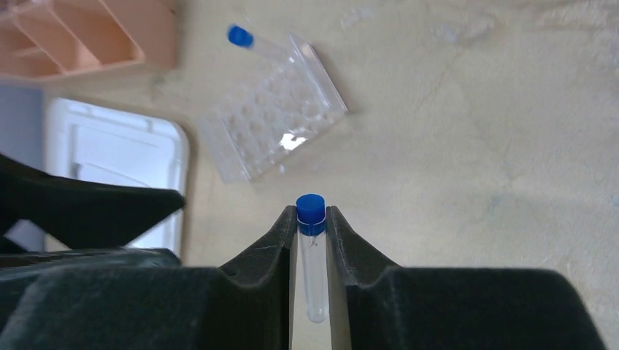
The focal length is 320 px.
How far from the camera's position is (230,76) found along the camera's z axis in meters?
0.338

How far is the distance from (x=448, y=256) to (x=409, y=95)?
0.437ft

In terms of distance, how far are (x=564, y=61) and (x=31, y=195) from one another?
0.346m

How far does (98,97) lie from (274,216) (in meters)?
0.335

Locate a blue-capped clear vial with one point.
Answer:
(312, 262)

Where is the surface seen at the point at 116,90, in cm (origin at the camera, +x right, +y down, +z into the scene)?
(-27.2, -12.2, 42.9)

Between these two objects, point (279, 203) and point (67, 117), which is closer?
point (279, 203)

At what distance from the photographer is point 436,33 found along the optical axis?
24.3cm

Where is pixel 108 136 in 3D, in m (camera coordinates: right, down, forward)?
(-0.289, -0.061, 0.437)

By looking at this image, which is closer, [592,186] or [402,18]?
[592,186]

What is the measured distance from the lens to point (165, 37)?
356 mm

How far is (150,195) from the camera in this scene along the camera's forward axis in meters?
0.207

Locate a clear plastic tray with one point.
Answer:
(273, 127)

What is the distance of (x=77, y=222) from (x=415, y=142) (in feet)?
0.805

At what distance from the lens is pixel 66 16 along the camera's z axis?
0.339 metres

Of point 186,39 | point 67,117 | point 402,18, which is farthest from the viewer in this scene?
point 67,117

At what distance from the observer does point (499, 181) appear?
0.232 m

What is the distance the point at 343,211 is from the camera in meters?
0.291

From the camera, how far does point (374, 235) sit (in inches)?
10.99
